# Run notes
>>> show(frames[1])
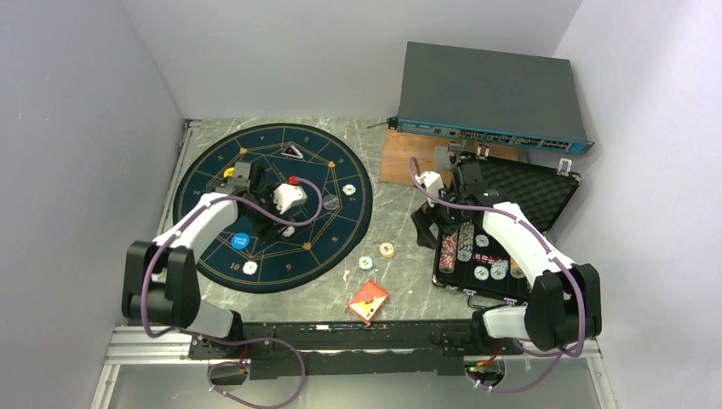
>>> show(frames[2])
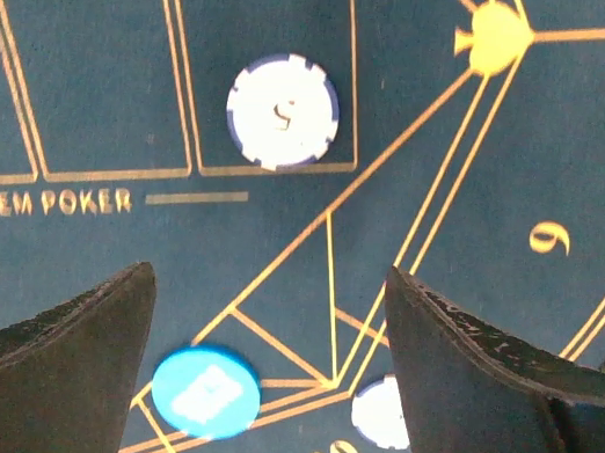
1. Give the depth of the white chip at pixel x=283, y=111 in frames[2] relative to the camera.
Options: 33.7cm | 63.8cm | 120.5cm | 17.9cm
17.9cm
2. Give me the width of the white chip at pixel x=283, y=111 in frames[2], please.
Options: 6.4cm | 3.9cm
3.9cm
